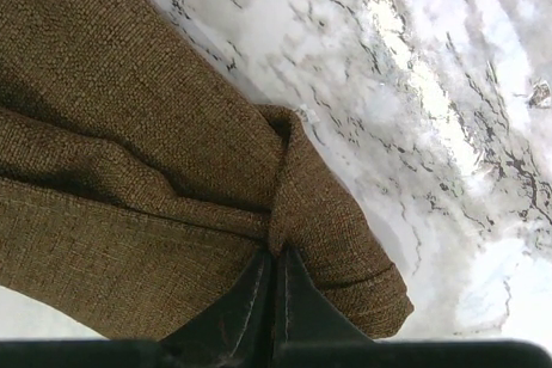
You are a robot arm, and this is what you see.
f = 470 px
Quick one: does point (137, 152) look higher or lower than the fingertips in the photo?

higher

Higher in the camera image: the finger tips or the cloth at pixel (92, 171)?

the cloth at pixel (92, 171)

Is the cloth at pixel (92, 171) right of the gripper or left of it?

left

